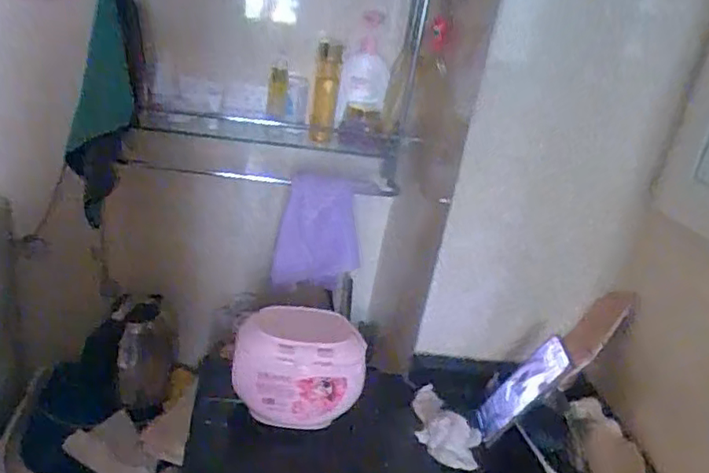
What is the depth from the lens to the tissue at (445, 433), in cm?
88.2
